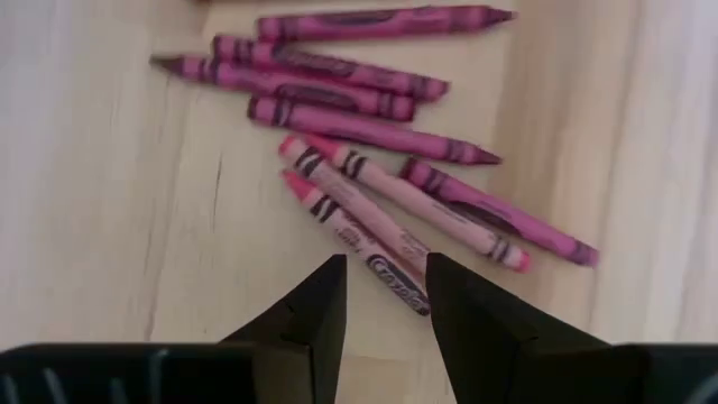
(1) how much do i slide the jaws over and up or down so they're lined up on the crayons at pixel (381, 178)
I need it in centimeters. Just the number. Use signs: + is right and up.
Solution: -0.2, 1.9
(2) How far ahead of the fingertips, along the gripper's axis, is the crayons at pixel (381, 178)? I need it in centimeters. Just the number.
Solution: 2.9
